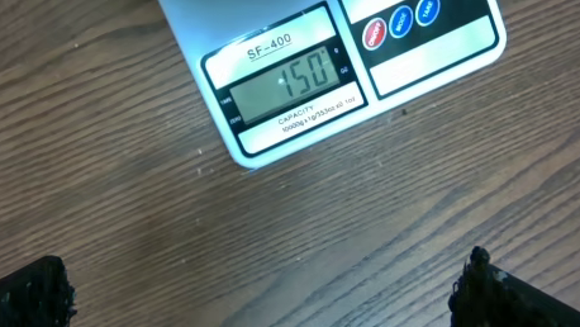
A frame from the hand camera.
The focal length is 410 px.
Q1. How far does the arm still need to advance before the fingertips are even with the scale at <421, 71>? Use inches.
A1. 5.1

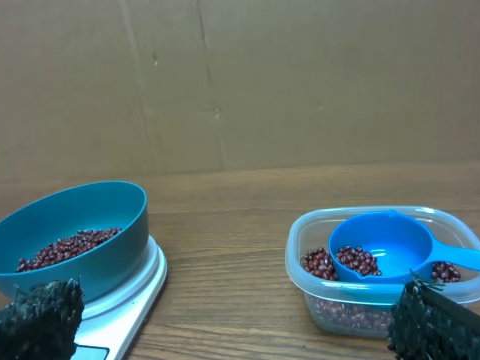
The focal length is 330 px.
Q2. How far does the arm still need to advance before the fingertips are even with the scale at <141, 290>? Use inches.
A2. 7.4

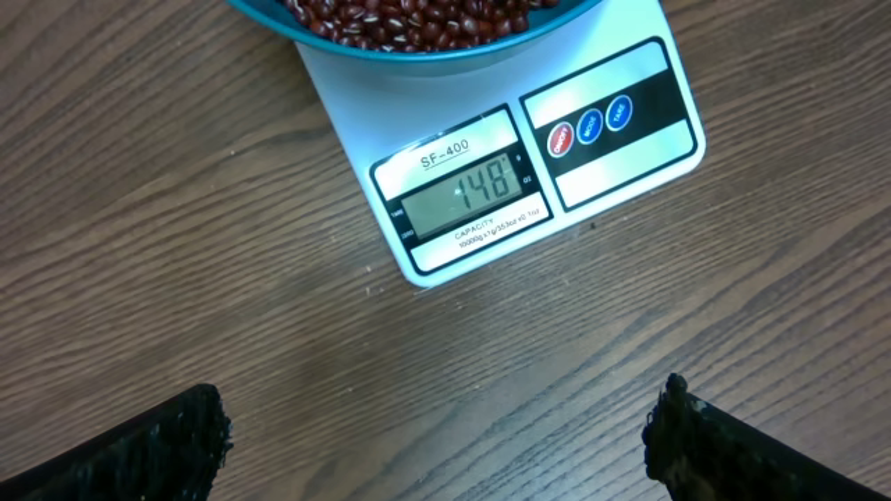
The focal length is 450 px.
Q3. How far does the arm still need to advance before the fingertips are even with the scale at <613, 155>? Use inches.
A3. 5.3

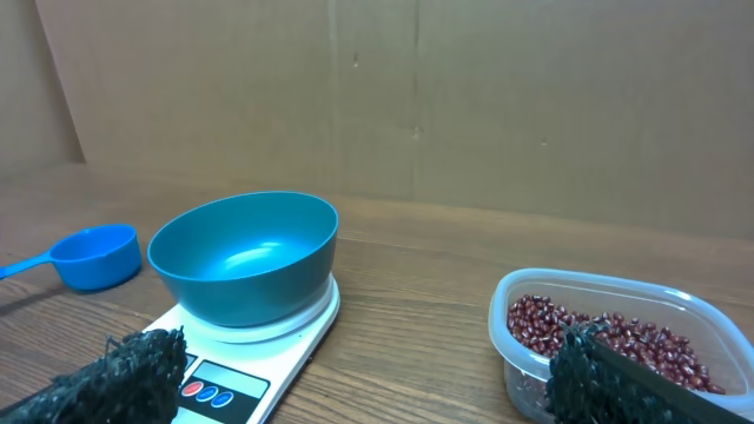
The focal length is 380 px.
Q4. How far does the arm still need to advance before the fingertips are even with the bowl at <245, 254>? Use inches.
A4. 11.4

